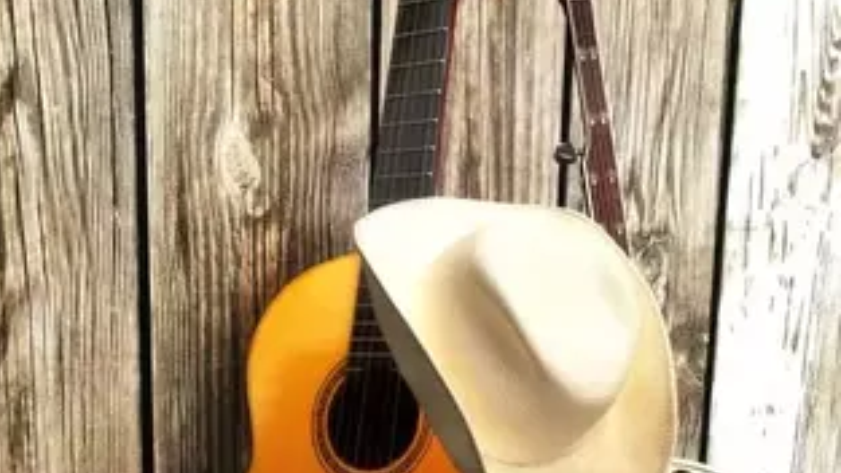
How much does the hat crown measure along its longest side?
Around 0.6 ft, longest side.
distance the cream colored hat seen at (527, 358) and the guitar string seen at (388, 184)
I get 1.3 ft.
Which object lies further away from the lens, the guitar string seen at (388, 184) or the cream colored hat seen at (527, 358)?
The guitar string, it's more distant.
